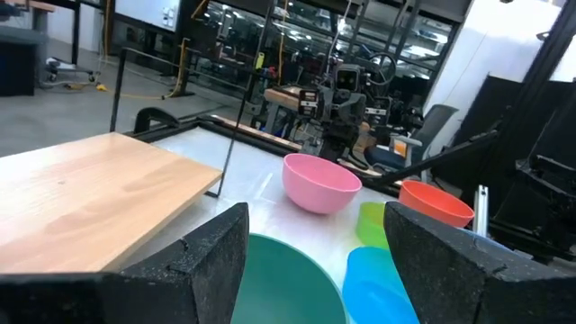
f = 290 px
<question>Please report the distance between the fingertips and the green bowl @ 288,279. Reply in plain English.</question>
<answer>Roughly 20.4 cm.</answer>
